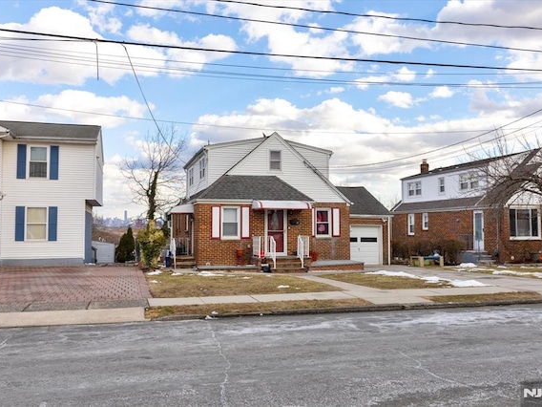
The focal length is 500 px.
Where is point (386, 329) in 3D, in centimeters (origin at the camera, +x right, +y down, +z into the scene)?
(218, 236, 937)

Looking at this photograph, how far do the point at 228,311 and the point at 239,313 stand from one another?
277 millimetres

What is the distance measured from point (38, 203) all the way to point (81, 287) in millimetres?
11099

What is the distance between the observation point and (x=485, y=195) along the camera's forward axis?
29.1 m

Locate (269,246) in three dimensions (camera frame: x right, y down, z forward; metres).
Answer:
(-0.07, 1.99, 22.91)

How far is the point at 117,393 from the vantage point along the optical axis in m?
5.58

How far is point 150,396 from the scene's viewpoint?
18.0 ft

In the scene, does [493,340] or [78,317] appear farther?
[78,317]

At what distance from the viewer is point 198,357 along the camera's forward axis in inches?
283

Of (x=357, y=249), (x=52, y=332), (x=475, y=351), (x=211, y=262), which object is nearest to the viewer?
(x=475, y=351)

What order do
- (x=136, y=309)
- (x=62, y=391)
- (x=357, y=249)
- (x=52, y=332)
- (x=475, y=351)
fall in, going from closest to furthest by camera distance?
(x=62, y=391), (x=475, y=351), (x=52, y=332), (x=136, y=309), (x=357, y=249)

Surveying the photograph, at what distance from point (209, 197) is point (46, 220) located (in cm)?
854

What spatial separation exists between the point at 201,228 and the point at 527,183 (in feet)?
57.3

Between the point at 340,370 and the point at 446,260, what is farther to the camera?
the point at 446,260

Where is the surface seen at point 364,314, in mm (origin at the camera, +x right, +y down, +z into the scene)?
(2088, 2495, 11199)

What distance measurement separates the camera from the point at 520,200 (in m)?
30.7

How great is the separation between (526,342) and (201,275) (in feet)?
40.6

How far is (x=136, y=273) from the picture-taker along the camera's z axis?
19723 mm

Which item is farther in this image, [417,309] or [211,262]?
[211,262]

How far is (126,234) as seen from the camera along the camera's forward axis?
33.8m

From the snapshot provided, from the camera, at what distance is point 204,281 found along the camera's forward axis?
53.5ft

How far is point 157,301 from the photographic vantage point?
40.4 feet

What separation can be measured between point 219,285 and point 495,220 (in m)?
20.8
